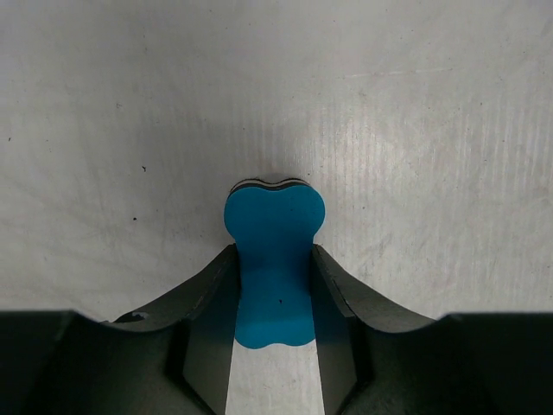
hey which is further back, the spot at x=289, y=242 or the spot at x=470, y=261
the spot at x=470, y=261

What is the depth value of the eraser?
0.139 m

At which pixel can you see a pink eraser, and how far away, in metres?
not found

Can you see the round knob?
no

